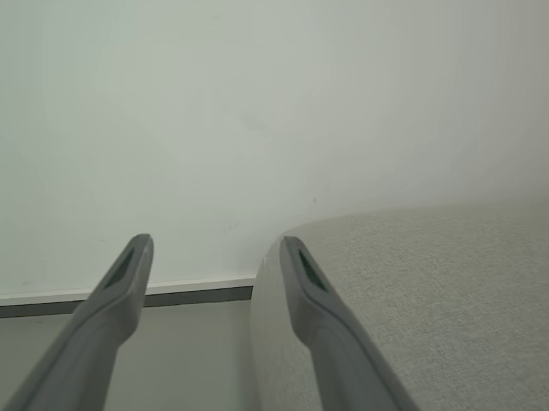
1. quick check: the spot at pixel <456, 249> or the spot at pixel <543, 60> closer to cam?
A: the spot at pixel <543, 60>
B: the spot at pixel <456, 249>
B: the spot at pixel <456, 249>
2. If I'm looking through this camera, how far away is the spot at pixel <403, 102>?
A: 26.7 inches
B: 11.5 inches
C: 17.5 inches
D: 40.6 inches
A: 26.7 inches
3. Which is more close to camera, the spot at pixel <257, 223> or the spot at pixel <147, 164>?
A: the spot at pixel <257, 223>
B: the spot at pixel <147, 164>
B: the spot at pixel <147, 164>
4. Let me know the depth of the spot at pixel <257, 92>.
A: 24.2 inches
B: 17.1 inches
A: 24.2 inches
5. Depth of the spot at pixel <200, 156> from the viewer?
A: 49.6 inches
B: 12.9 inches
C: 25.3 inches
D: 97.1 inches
C: 25.3 inches
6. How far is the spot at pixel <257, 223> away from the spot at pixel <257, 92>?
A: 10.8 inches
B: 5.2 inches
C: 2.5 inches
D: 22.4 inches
A: 10.8 inches
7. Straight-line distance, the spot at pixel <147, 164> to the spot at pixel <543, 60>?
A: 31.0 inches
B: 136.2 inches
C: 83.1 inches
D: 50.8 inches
A: 31.0 inches
